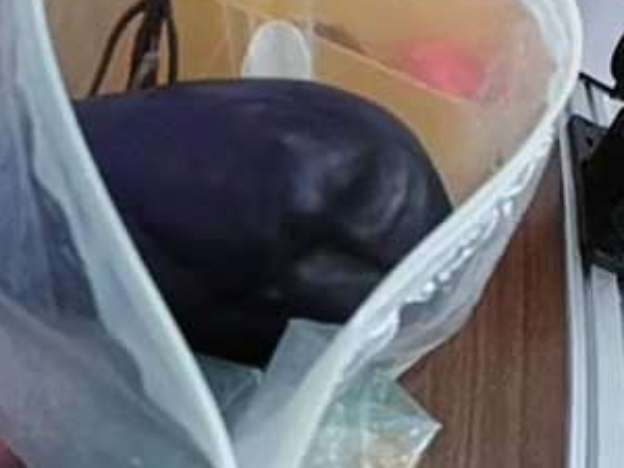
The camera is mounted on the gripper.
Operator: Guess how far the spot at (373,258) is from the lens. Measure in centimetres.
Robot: 14.2 centimetres.
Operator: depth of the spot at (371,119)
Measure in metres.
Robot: 0.152 metres.
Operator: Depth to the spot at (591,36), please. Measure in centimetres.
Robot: 66.1 centimetres.
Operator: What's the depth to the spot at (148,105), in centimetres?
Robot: 15.1 centimetres.
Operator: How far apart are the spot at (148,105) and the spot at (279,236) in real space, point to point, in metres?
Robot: 0.044 metres.
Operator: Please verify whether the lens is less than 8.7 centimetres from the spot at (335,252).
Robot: No.
